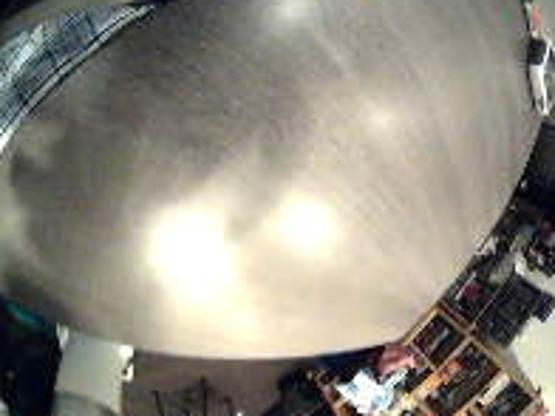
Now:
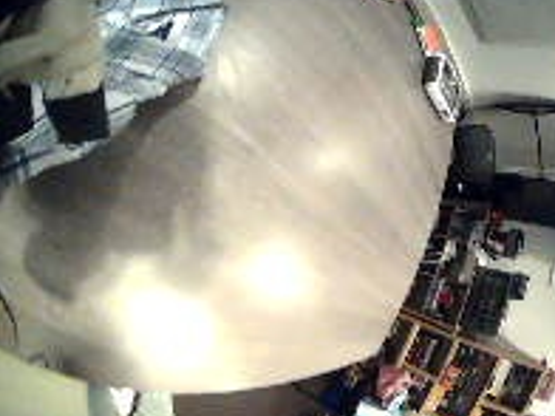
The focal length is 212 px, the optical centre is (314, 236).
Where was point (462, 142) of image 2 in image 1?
[540, 140]
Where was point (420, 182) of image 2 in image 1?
[501, 169]
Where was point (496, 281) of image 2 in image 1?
[526, 294]
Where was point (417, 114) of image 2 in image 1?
[516, 92]
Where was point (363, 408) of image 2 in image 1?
[361, 377]
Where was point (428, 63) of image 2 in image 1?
[536, 44]
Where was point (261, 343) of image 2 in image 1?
[292, 311]
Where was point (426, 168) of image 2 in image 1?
[509, 155]
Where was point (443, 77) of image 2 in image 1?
[547, 64]
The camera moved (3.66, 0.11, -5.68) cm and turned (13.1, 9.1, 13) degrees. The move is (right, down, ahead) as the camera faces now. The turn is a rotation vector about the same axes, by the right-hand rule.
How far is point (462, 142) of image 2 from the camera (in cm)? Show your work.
In image 1: (540, 140)
Lens distortion: too large to triangulate
Depth ≈ 123.1 cm
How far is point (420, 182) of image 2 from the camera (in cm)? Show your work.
In image 1: (501, 169)
Lens distortion: too large to triangulate
Depth ≈ 47.6 cm
